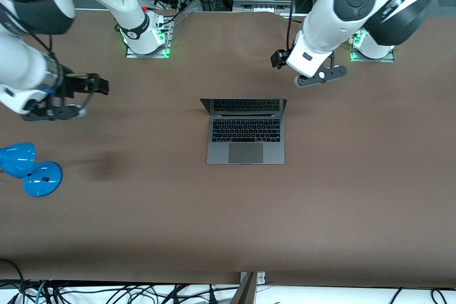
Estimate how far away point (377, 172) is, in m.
1.080
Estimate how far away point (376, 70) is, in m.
1.225
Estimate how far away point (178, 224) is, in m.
1.017
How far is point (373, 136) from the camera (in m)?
1.127
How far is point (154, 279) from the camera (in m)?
0.955
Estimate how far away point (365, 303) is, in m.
0.943
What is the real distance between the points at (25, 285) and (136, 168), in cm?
53.2
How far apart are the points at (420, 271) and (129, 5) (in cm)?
142.8
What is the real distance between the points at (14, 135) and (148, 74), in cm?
58.4
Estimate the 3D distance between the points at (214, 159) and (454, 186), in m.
0.931
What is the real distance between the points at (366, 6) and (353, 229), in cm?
79.7
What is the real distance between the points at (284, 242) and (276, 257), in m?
0.057
